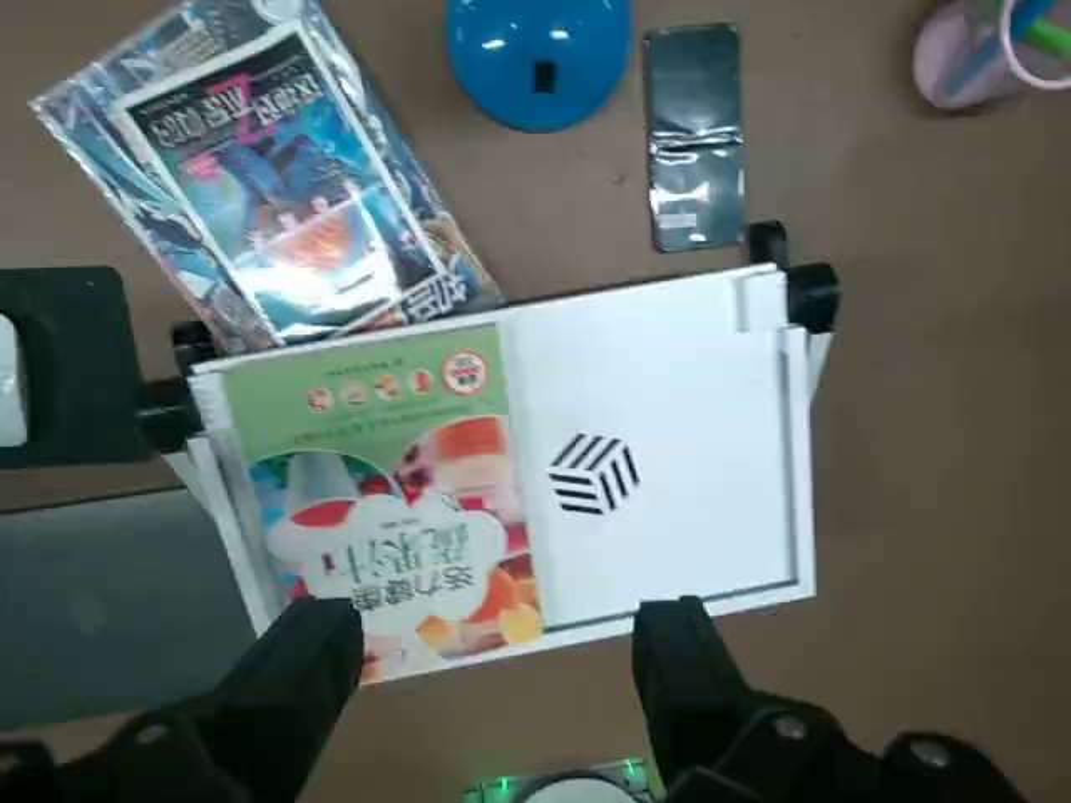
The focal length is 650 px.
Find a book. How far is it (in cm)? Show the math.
Pixel: (380, 489)
Edges: (257, 529), (517, 487)
Apparent span = √((517 − 257)² + (529 − 487)²) = 263 px
Real span ≈ 17.9 cm
Depth = focal length × real span / apparent span = 650 × 17.9 / 263 = 44.2 cm
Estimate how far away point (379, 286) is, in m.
0.514
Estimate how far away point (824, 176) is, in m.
0.537
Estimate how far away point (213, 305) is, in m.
0.515
